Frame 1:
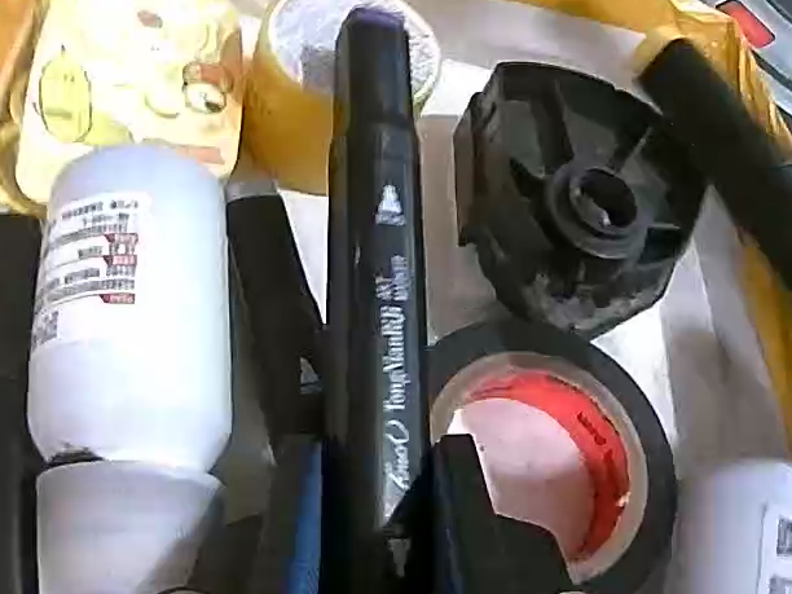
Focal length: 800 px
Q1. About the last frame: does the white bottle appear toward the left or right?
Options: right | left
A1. left

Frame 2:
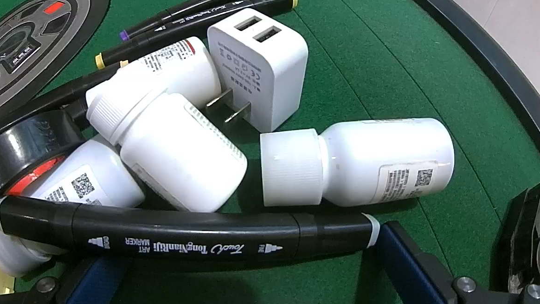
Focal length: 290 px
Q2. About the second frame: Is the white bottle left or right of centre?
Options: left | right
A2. right

